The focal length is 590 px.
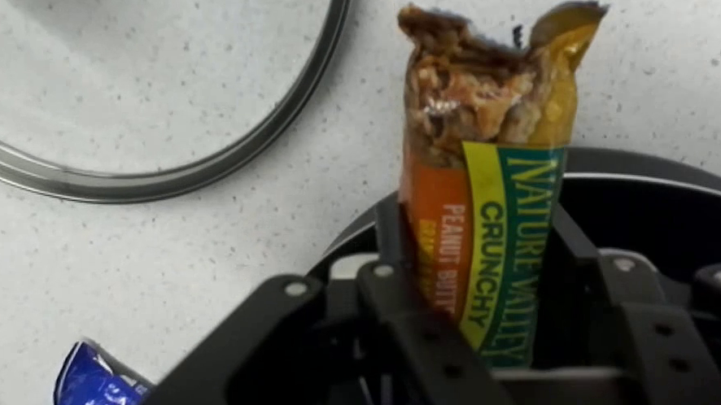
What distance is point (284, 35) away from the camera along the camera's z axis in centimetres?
25.5

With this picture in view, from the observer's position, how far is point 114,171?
30.8cm

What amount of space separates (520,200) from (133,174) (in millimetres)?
229

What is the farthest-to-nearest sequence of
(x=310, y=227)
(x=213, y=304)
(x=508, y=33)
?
1. (x=213, y=304)
2. (x=310, y=227)
3. (x=508, y=33)

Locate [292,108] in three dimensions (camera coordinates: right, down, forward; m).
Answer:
(-0.030, -0.042, 0.263)

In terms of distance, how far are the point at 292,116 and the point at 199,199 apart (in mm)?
78

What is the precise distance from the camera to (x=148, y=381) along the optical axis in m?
0.385

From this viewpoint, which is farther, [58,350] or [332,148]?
[58,350]

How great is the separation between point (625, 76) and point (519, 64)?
0.133 m

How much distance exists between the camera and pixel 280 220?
0.305 m

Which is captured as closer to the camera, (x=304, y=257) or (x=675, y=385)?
(x=675, y=385)

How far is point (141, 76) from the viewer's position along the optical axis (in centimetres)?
27.8

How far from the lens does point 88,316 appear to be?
367mm

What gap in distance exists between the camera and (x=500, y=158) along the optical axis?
0.435 feet

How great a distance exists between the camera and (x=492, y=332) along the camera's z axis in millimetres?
154

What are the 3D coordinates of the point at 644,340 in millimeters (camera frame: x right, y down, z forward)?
(44, 21, 93)

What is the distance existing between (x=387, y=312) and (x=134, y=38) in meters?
0.216
